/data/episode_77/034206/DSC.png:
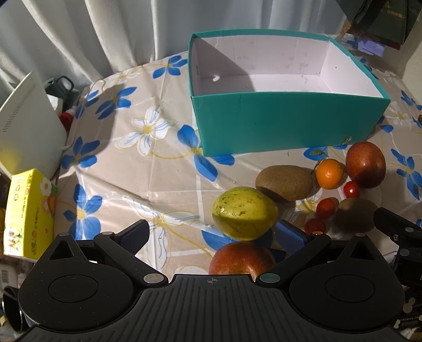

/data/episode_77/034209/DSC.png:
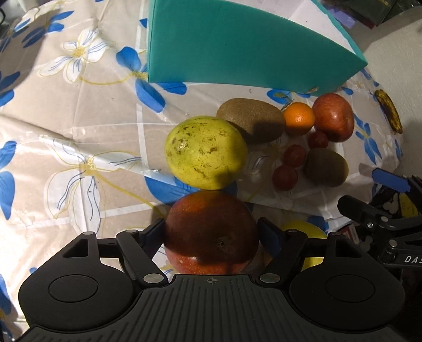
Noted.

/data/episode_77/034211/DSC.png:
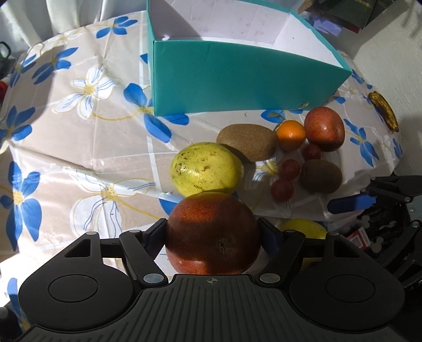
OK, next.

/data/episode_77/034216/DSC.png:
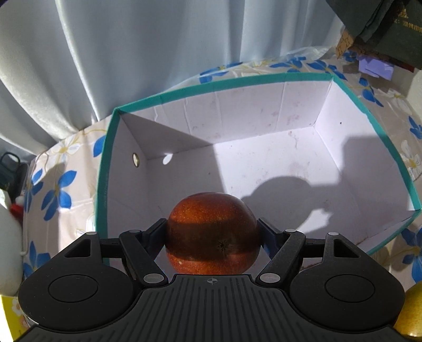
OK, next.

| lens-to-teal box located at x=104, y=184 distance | 15.7 centimeters |
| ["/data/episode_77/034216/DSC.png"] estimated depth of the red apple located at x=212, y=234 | 10.9 centimeters |
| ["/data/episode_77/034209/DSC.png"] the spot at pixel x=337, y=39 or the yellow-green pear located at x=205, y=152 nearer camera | The yellow-green pear located at x=205, y=152 |
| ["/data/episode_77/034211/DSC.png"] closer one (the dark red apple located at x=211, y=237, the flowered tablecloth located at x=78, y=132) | The dark red apple |
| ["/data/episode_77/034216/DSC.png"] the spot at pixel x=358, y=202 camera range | 21.6 centimeters |
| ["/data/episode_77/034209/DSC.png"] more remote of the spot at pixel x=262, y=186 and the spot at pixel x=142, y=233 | The spot at pixel x=262, y=186 |
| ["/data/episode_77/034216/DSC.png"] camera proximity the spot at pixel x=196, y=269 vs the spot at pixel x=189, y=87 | The spot at pixel x=196, y=269 |
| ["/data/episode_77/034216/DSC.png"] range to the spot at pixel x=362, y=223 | 20.6 centimeters |
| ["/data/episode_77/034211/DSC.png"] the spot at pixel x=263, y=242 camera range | 12.6 centimeters |
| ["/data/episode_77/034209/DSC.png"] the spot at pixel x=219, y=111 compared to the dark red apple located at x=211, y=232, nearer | The dark red apple located at x=211, y=232 |
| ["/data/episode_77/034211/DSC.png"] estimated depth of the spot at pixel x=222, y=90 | 21.7 centimeters |
